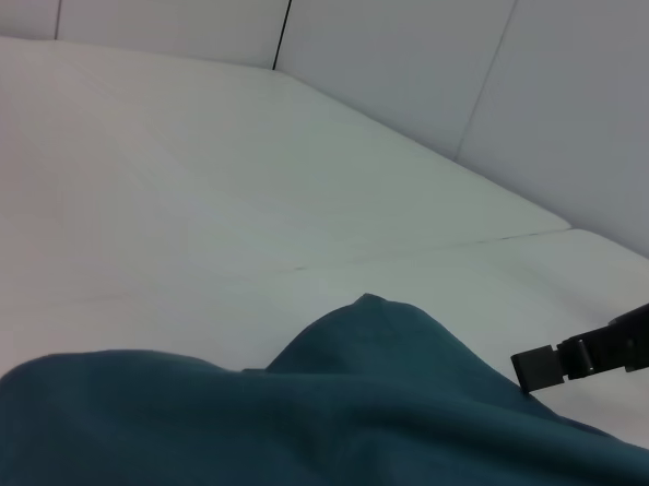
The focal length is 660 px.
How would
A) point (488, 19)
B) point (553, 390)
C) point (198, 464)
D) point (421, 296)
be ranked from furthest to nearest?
point (488, 19) → point (421, 296) → point (553, 390) → point (198, 464)

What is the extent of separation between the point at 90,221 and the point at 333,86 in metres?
0.706

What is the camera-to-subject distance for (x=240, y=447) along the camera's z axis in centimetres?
28.4

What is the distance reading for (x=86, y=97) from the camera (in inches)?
27.88

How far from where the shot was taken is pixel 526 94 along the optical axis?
2.866 ft

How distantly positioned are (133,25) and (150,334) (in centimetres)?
71.5

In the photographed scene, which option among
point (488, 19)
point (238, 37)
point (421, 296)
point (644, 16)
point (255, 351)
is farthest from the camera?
point (238, 37)

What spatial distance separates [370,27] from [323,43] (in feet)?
0.324

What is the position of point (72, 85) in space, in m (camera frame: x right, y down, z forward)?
(-0.274, -0.171, 0.730)

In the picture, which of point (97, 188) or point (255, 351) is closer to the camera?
point (255, 351)

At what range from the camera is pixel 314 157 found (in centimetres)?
75.9

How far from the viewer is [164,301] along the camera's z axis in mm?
390

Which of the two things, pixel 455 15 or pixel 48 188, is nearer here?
pixel 48 188

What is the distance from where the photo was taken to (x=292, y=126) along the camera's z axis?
0.860 m

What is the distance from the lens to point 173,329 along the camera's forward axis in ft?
1.207

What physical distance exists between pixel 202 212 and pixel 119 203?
6.4 cm

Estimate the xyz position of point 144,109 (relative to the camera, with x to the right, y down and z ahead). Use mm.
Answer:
(-197, -146, 734)

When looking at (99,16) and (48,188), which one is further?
(99,16)

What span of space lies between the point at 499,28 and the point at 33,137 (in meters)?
0.606

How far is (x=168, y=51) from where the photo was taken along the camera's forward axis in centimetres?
101.1

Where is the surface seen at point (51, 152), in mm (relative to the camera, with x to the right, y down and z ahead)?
(-222, -74, 547)

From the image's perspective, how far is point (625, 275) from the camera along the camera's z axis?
699 millimetres

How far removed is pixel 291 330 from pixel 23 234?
0.176 m
